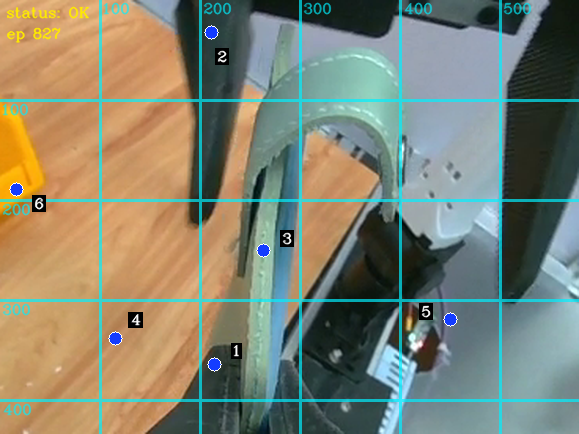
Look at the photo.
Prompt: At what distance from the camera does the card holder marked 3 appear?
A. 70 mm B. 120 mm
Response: B

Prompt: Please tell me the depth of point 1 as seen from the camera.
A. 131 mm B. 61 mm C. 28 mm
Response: A

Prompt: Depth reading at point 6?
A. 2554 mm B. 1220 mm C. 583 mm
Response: C

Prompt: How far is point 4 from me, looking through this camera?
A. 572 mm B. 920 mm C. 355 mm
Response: A

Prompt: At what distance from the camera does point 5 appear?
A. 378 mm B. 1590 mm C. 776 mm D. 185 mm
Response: C

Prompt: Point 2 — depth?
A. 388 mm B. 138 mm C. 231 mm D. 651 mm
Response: B

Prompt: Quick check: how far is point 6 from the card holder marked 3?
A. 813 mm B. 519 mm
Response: B

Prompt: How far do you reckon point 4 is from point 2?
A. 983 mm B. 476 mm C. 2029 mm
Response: B

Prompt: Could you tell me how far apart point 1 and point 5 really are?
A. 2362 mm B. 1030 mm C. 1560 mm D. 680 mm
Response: D

